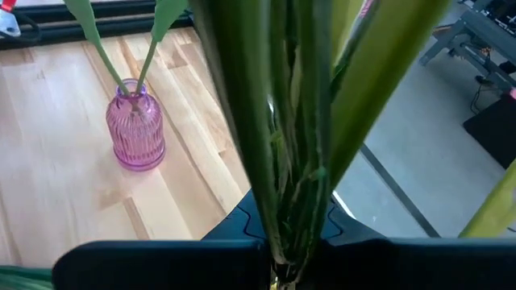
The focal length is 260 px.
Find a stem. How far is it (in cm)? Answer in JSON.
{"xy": [153, 43], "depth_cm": 21.0}
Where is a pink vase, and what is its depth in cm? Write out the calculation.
Position in the image: (133, 113)
Endpoints: (110, 131), (161, 118)
Apparent span = √((161 - 110)² + (131 - 118)²) = 53 px
Physical span ≈ 5.9 cm
Depth = focal length · physical span / apparent span = 260 · 5.9 / 53 = 28.9 cm
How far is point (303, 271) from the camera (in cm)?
7.1
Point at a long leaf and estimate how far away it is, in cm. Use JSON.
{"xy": [351, 105], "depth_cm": 6.2}
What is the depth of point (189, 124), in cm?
40.7
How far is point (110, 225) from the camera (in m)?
0.303
